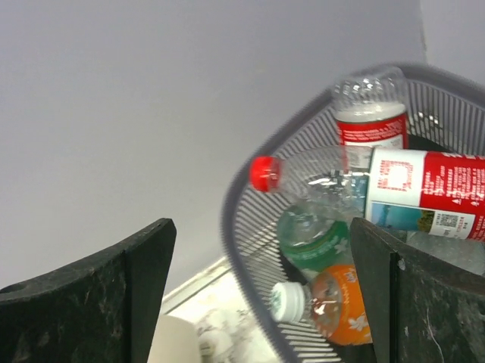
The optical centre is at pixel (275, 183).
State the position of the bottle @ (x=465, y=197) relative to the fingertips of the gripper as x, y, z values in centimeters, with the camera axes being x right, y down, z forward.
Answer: (13.5, -0.9, 7.1)
